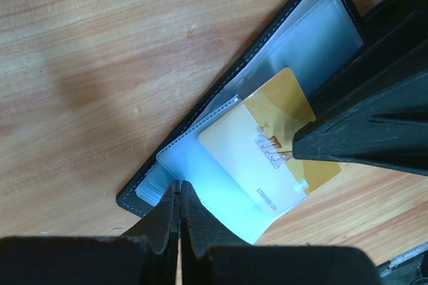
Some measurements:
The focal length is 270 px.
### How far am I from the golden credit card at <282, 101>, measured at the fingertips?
2.7 in.

